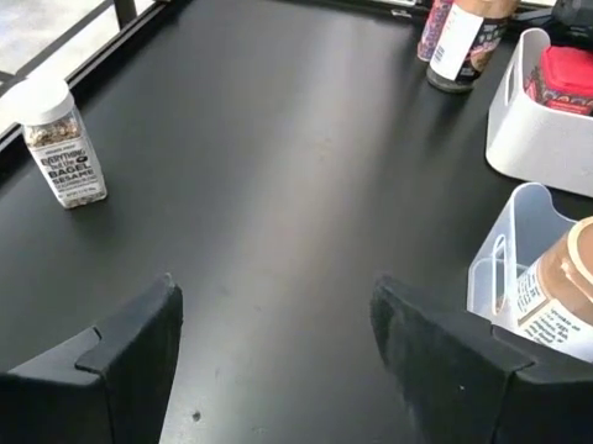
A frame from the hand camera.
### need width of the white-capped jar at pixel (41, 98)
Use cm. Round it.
4 centimeters

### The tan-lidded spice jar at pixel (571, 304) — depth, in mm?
198 millimeters

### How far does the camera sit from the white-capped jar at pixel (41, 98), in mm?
296 millimeters

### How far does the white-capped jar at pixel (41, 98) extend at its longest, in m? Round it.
0.11 meters

